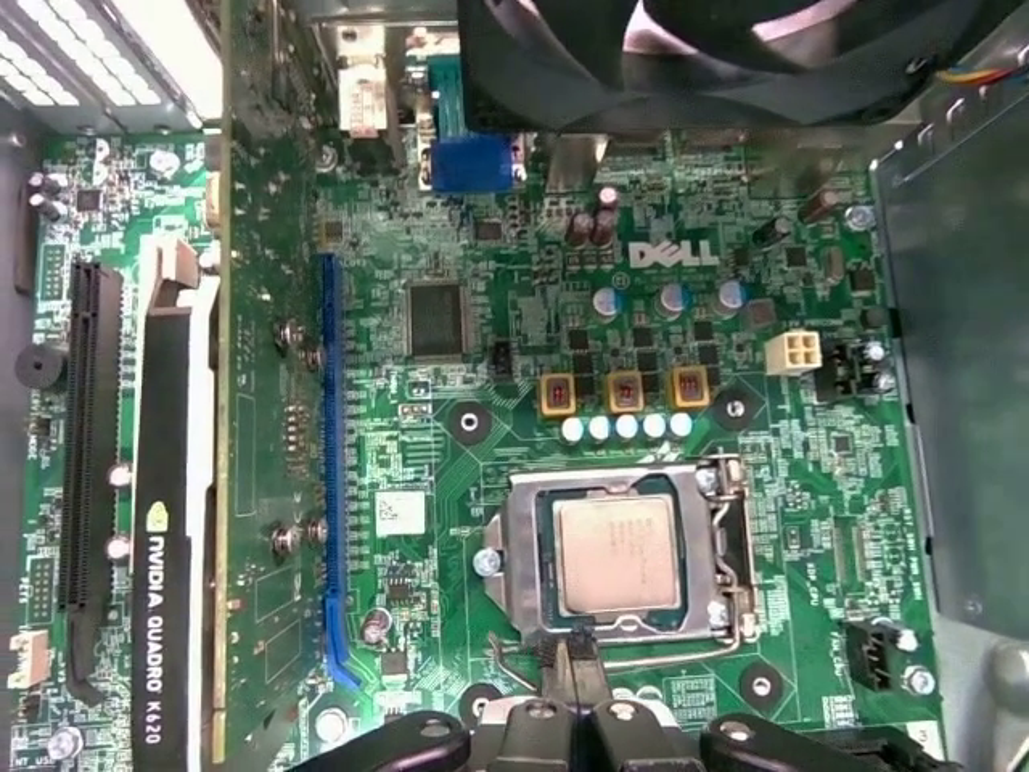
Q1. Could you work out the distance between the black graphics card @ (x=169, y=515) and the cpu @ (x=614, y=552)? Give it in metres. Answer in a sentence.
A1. A straight line from the black graphics card @ (x=169, y=515) to the cpu @ (x=614, y=552) would be 0.108 metres long.

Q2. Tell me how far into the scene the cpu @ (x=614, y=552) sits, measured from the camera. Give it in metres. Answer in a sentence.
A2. Seen from the camera, the cpu @ (x=614, y=552) lies at a depth of 0.168 metres.

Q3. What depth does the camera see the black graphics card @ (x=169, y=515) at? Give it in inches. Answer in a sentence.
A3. The black graphics card @ (x=169, y=515) appears at a camera distance of 4.0 inches.

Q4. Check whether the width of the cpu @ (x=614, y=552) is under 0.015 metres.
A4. No.

